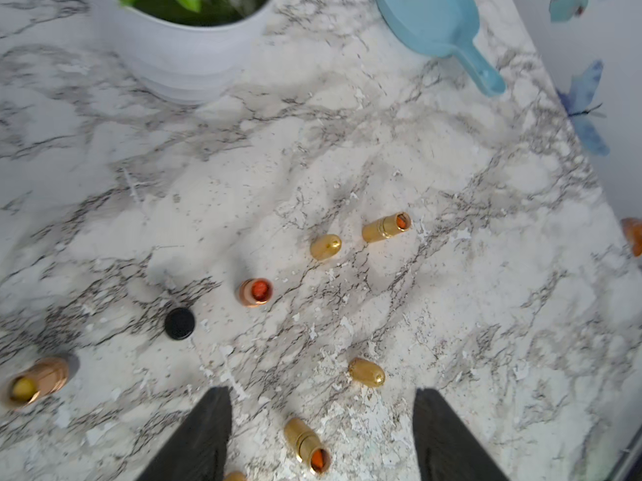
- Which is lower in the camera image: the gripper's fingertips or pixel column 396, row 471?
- pixel column 396, row 471
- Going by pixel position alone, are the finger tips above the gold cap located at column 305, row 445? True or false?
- true
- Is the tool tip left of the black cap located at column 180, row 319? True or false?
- false
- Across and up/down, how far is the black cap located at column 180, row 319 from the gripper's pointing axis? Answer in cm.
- left by 8.9 centimetres; down by 6.7 centimetres
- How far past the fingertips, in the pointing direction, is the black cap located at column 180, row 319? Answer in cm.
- 10.1 centimetres
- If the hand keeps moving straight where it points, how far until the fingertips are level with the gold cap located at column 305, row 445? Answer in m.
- 0.075 metres
